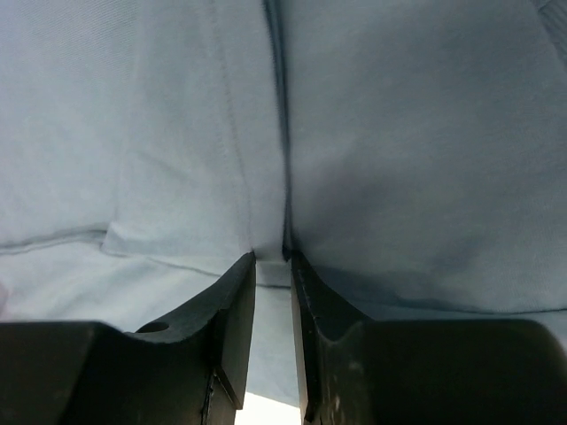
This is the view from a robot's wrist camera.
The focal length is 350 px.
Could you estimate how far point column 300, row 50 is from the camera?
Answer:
110 millimetres.
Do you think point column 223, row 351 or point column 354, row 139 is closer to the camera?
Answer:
Point column 223, row 351.
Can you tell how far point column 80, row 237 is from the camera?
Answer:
243 millimetres.
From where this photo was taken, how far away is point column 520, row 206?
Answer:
104 millimetres.
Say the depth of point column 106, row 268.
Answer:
239 millimetres.
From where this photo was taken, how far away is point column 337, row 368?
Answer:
50 millimetres.
